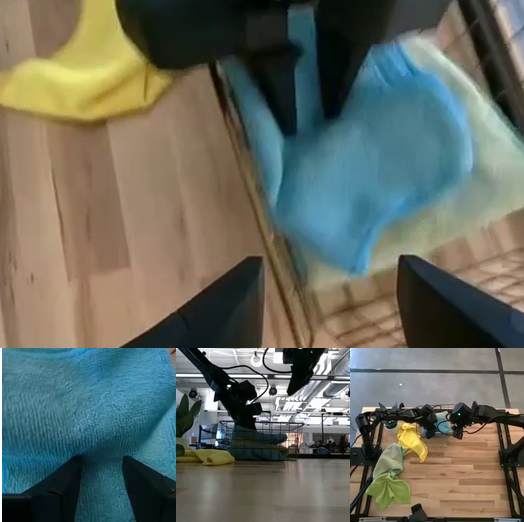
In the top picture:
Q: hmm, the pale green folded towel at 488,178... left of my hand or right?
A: right
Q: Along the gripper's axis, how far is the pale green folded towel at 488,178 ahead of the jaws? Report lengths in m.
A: approx. 0.18 m
